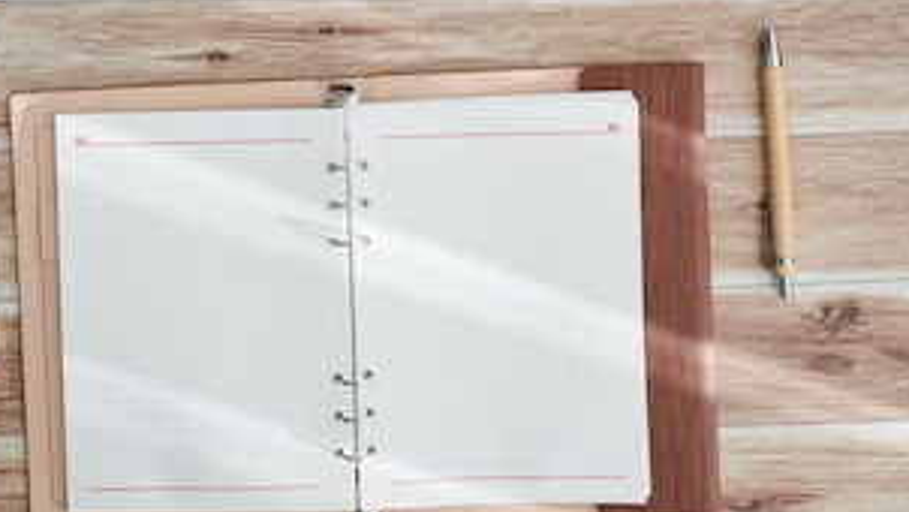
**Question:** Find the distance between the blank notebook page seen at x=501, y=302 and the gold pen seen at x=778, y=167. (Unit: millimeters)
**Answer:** Roughly 158 millimeters.

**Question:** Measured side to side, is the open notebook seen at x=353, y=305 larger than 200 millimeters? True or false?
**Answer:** True.

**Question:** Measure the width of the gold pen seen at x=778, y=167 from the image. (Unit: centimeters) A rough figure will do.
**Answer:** Roughly 1 centimeter.

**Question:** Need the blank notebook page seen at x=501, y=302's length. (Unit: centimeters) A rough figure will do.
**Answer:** Roughly 21 centimeters.

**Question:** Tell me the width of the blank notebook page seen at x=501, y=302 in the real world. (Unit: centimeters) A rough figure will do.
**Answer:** Roughly 14 centimeters.

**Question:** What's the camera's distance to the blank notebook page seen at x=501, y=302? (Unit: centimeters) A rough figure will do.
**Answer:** Roughly 137 centimeters.

